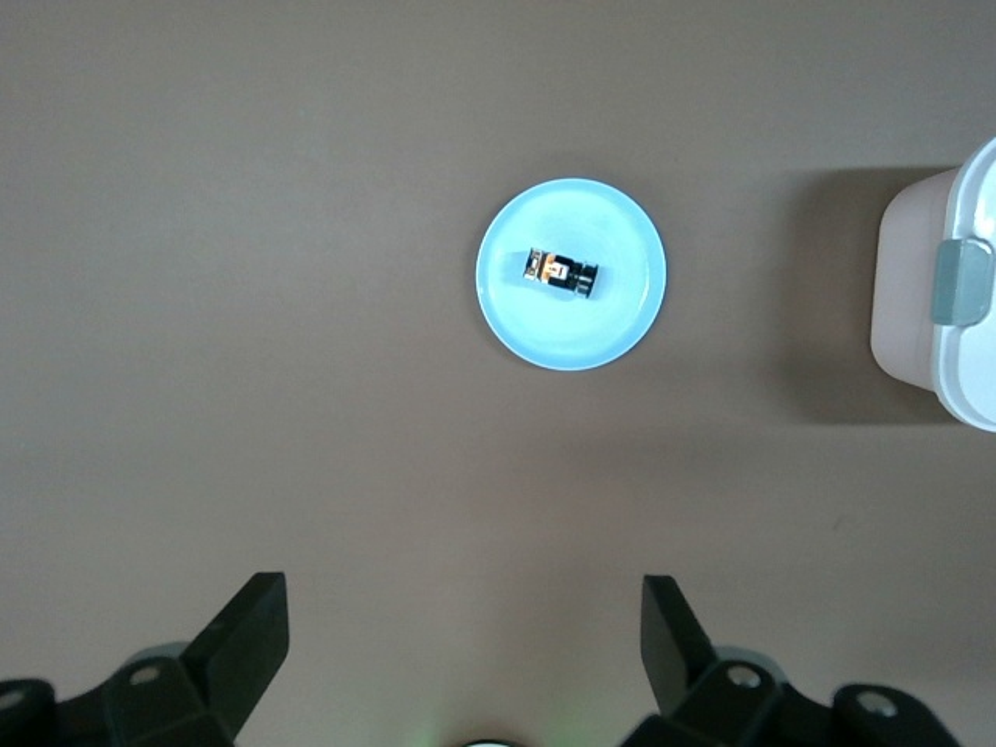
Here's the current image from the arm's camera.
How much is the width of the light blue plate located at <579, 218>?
185 millimeters
